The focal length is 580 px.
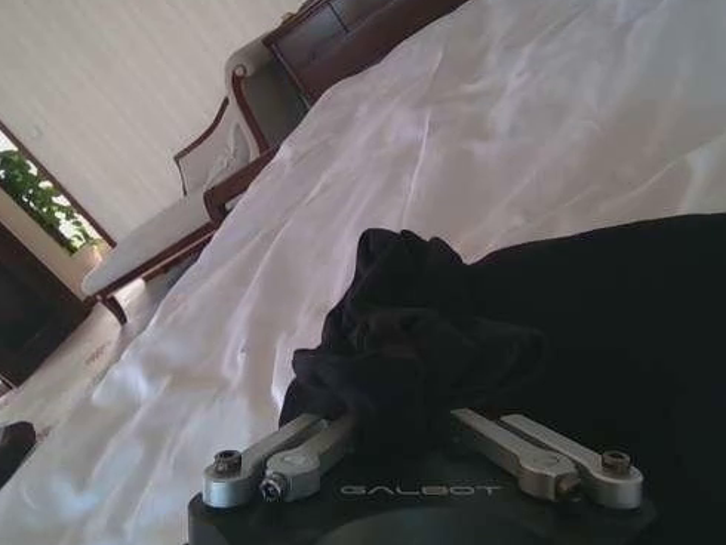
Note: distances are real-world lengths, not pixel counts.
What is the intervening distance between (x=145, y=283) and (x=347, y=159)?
385.4 cm

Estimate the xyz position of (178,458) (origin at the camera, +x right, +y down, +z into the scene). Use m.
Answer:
(-0.139, 0.141, 0.440)

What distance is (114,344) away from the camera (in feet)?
11.56

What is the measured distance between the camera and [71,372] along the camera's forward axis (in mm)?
3642

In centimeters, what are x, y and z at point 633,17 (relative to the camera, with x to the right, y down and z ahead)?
(27.7, -26.2, 58.5)

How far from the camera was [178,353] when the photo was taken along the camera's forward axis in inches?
23.73

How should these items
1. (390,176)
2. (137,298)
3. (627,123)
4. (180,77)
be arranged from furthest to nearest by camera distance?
(137,298) > (180,77) > (390,176) > (627,123)

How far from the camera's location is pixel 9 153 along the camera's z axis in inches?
194.90

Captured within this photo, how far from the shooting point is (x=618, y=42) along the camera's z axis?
1.791 ft

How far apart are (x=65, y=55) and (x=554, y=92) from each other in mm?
3903

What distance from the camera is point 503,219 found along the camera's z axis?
1.395 feet

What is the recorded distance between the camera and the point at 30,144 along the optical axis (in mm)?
4039

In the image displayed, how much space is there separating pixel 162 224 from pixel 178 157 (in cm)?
51.3

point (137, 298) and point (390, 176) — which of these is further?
point (137, 298)

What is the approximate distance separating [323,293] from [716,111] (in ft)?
1.07

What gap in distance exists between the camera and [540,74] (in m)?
0.61

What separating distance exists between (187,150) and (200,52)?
2.023ft

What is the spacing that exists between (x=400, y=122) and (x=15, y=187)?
17.393 ft

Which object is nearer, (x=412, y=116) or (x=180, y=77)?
(x=412, y=116)

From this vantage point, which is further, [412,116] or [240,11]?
[240,11]

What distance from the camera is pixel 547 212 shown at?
0.39m

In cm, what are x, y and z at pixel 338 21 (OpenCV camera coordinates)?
(-11.8, -122.4, 282.2)

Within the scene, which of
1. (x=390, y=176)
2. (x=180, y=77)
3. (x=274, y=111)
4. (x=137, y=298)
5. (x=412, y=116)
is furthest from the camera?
(x=137, y=298)
